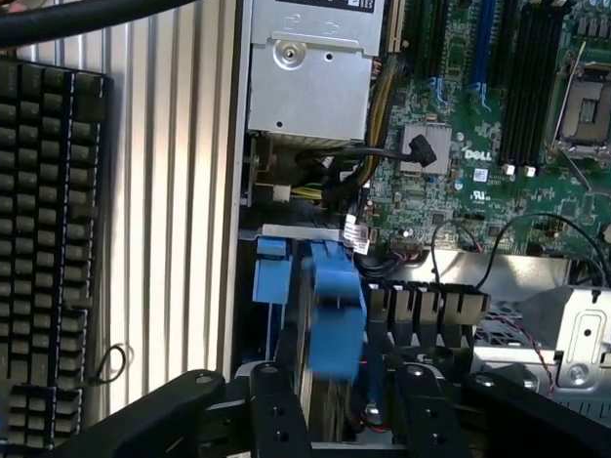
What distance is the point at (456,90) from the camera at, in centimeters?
About 35.3 cm.
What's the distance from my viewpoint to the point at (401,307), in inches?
Roughly 11.9 in from the viewpoint.
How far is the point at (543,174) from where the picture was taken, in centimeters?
Roughly 37.0 cm from the viewpoint.
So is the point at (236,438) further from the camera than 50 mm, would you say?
yes
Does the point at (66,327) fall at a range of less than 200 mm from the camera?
no
